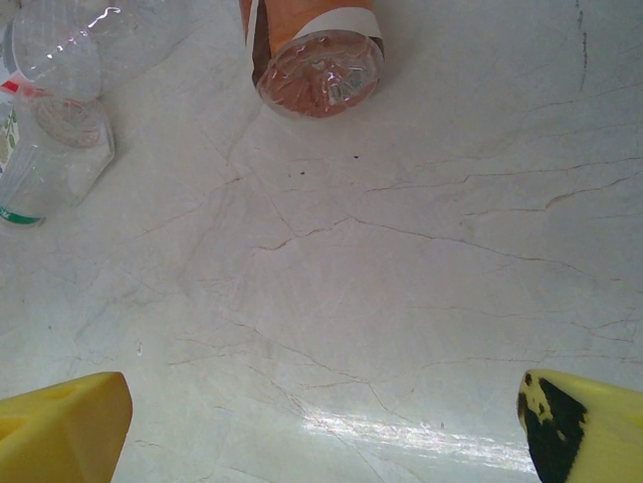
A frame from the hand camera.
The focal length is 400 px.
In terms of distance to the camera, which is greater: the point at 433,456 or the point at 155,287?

The point at 155,287

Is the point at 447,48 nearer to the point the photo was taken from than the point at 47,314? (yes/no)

Yes

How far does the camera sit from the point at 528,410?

8.9cm

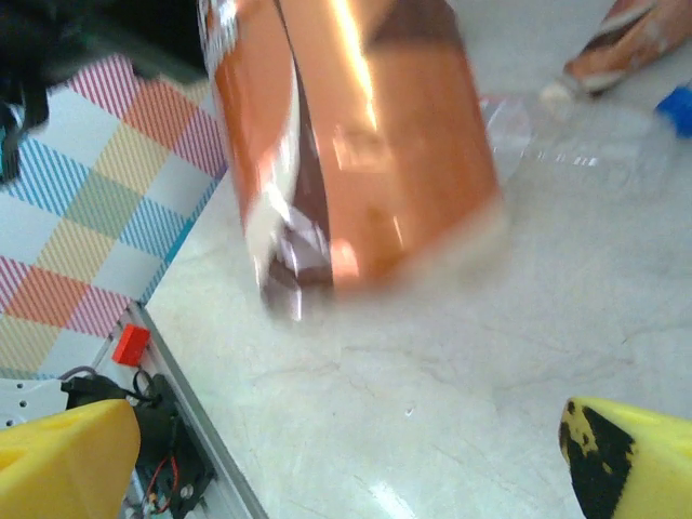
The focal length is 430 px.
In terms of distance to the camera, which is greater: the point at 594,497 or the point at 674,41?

The point at 674,41

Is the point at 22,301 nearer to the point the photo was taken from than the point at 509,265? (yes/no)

No

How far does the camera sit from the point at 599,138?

33.1cm

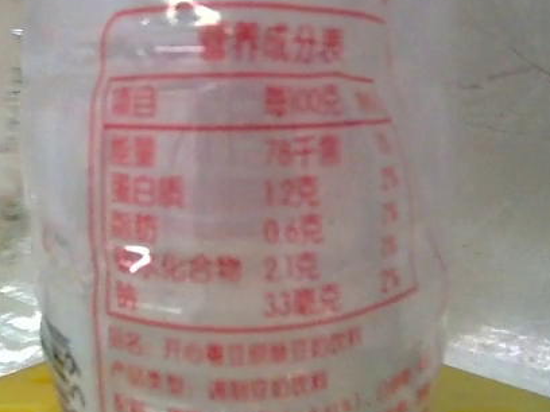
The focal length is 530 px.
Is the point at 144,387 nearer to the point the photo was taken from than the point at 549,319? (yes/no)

Yes

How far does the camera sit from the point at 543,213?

13.1cm

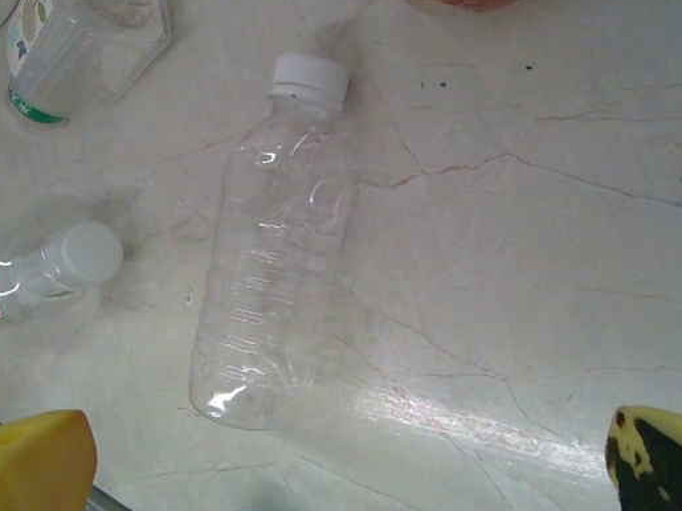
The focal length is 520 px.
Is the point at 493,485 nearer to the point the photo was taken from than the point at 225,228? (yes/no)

Yes

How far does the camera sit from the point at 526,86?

18.7cm

